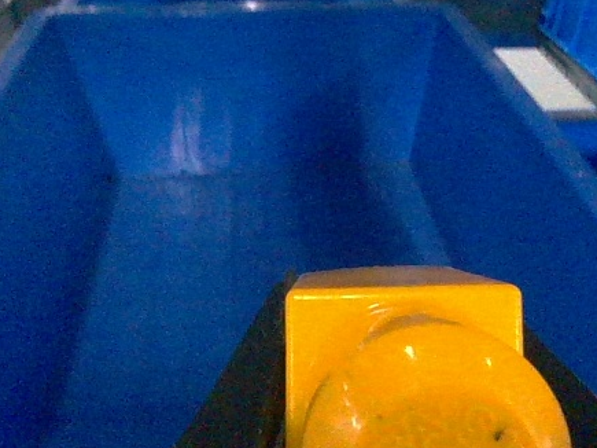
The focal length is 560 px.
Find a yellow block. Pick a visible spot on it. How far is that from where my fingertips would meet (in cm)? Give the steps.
Where the fingertips would meet: at (372, 305), depth ≈ 10.0 cm
Yellow block: at (405, 367), depth ≈ 6.3 cm
Ahead = object depth − fingertip depth = 6.3 − 10.0 = -3.7 cm
Right of the fingertips ≈ 0.0 cm
Down from the fingertips ≈ -0.1 cm
Total distance = √(ahead² + right² + down²) = √((-3.7)² + 0.0² + (-0.1)²) = 3.7 cm
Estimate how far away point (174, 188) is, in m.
0.54
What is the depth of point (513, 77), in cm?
39.7
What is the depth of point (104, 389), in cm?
38.6
